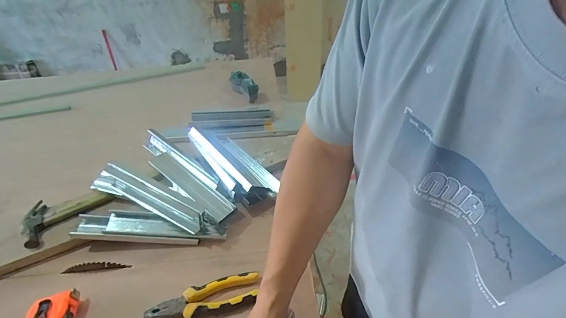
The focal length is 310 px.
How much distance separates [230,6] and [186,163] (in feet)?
6.806

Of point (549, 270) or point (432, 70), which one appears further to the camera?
point (432, 70)

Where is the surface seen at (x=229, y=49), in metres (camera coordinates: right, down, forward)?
(-0.431, -0.888, 2.464)

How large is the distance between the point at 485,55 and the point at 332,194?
25.6 cm

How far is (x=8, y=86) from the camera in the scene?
1.036 m

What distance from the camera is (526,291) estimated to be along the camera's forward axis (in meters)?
0.188

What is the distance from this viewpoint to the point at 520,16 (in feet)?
0.531

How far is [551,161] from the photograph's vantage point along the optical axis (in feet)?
0.528

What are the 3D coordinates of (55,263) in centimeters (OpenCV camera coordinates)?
(-43.8, 20.2, 58.7)

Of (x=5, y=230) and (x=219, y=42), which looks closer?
(x=5, y=230)

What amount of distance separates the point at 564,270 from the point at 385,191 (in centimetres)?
14.4

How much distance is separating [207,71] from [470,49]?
43.48 inches

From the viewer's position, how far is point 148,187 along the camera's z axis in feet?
1.980

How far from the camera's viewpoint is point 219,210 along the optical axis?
0.614 metres

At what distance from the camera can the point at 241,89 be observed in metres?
1.027

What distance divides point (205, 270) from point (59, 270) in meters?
0.276

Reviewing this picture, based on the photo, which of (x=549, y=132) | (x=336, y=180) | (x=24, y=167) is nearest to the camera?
(x=549, y=132)

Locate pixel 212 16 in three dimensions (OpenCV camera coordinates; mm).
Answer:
(-524, -1060, 2274)

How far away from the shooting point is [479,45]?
18.4 centimetres

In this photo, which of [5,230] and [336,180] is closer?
[336,180]

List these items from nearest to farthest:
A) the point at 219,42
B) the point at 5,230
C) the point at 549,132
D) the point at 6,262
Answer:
the point at 549,132 < the point at 6,262 < the point at 5,230 < the point at 219,42

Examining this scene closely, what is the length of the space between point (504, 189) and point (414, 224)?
0.279 ft

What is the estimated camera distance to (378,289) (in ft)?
1.153
